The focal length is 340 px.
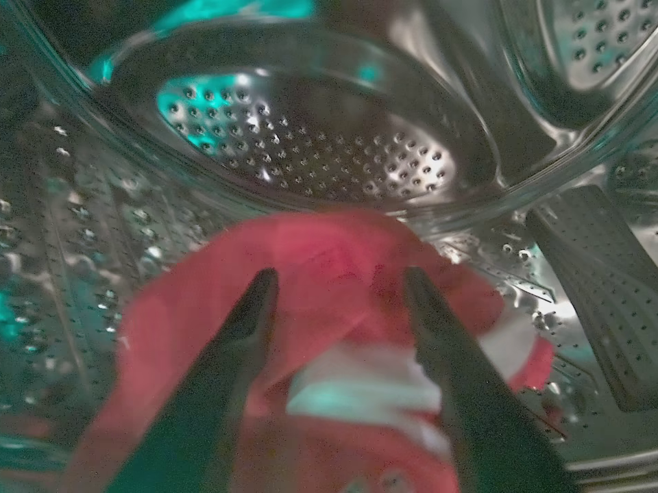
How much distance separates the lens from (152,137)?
0.987ft

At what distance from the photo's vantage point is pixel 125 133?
0.957 ft

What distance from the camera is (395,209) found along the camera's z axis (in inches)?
13.58

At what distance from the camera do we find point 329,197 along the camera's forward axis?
1.130 feet

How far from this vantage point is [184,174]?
320 mm

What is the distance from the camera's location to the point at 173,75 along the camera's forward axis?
0.26m

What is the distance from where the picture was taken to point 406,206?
0.34 meters
